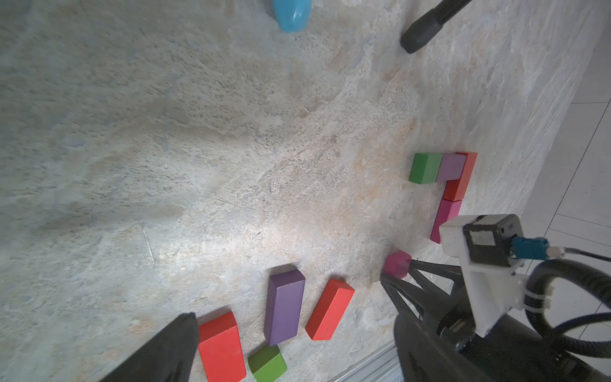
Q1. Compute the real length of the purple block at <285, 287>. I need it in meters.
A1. 0.061

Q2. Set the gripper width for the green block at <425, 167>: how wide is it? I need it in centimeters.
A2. 3.0

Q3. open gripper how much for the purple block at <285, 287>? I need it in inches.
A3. 1.2

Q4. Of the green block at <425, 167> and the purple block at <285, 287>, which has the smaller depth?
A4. purple block

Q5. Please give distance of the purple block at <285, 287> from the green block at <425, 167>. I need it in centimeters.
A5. 18.2

